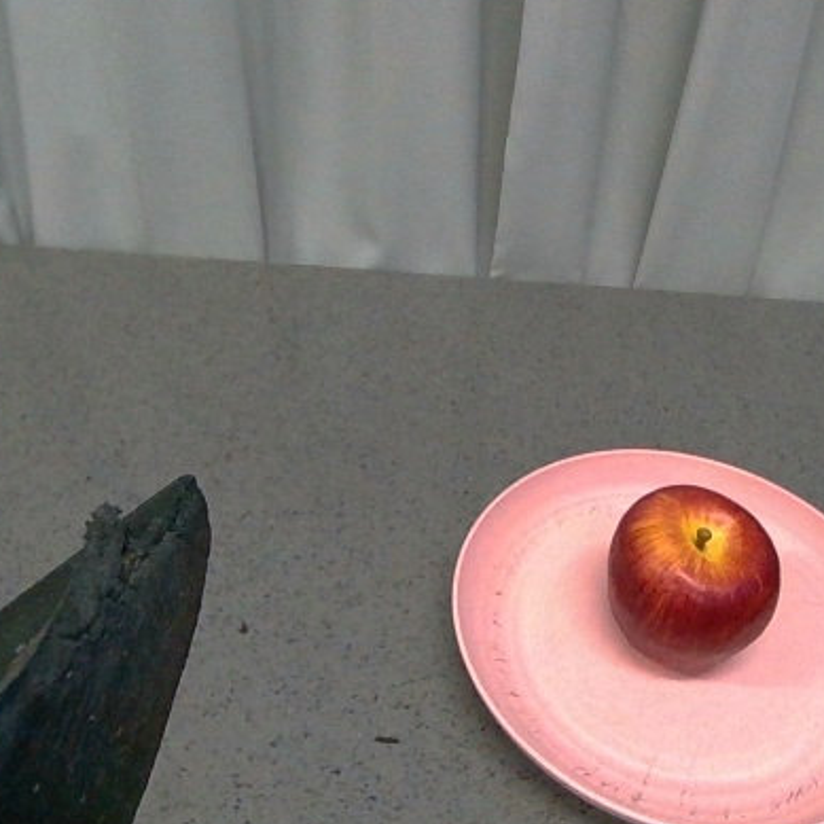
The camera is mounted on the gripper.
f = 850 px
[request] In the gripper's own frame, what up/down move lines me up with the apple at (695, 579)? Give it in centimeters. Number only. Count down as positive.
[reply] 20.6
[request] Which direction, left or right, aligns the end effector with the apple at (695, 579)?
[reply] right
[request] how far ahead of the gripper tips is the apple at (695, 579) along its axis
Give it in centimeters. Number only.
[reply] 19.5
